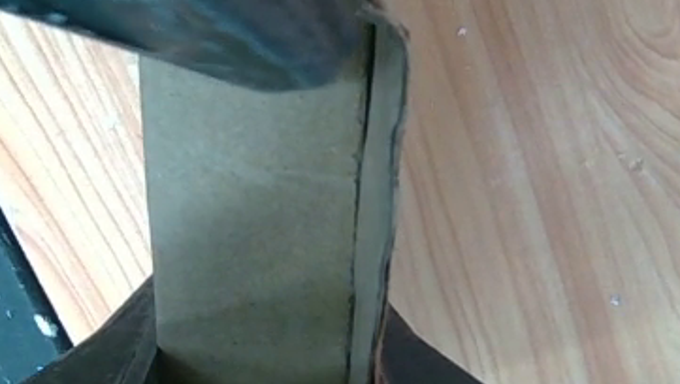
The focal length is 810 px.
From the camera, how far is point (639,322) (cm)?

19.3

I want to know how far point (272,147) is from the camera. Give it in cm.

8.4

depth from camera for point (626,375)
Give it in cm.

19.8

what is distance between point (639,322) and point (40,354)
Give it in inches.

5.9

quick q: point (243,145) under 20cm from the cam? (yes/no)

yes

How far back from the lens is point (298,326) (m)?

0.092

